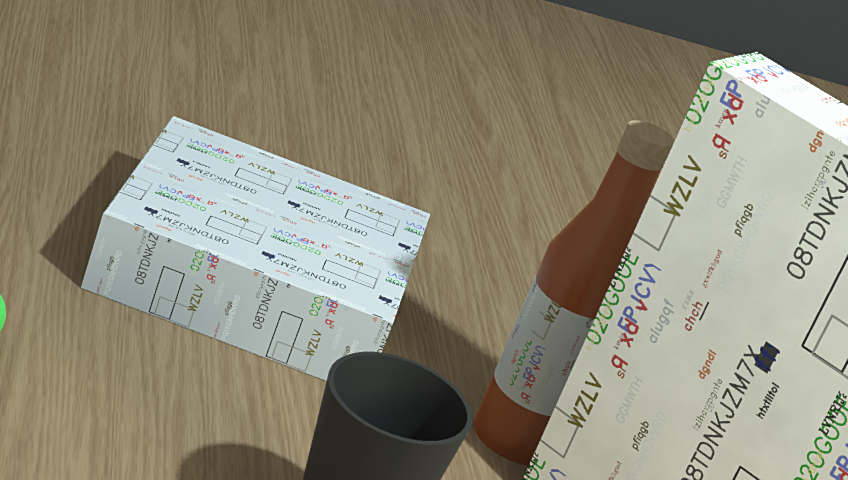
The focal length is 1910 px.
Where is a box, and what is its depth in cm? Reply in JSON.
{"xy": [255, 250], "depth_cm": 121.8}
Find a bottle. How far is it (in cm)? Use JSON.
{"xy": [568, 298], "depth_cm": 116.4}
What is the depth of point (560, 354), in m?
1.180
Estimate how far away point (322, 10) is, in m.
1.769
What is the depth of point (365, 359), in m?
1.045
